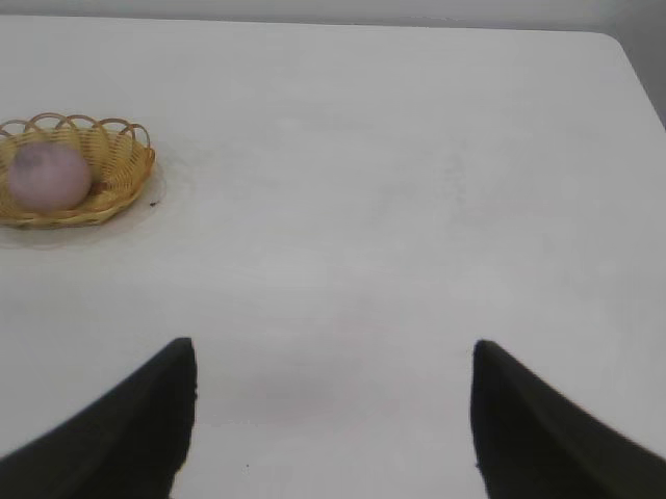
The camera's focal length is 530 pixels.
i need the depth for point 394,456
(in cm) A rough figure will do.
~32 cm
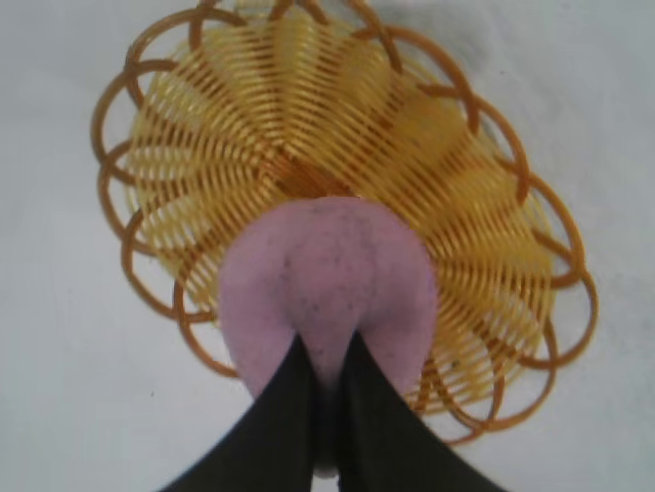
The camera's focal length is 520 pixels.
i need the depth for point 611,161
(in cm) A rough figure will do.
~19 cm
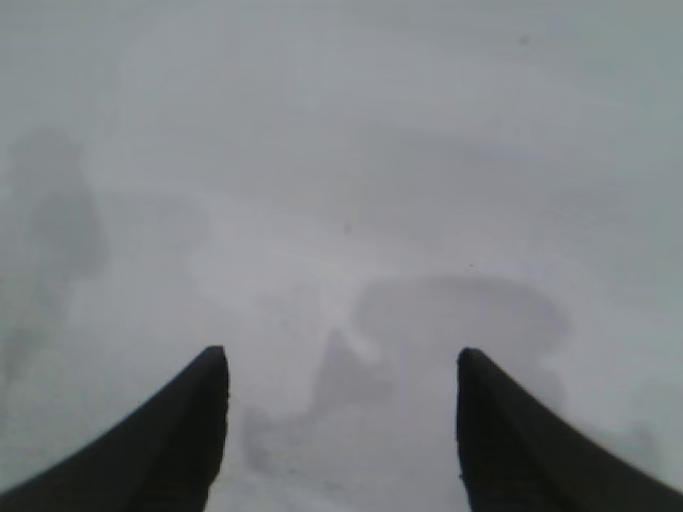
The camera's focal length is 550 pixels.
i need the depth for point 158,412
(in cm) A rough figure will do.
~9 cm
